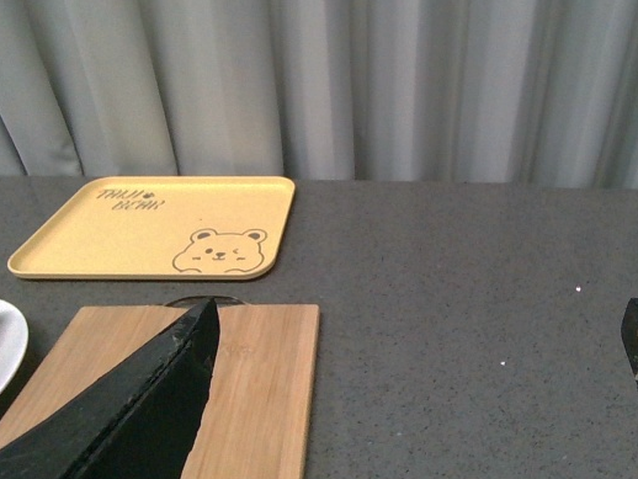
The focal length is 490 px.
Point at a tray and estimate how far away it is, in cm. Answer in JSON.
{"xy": [176, 228], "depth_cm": 63.8}
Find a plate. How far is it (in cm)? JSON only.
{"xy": [1, 326], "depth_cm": 45.5}
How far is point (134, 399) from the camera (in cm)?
7.1
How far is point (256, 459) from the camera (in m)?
0.35
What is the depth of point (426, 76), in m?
0.69
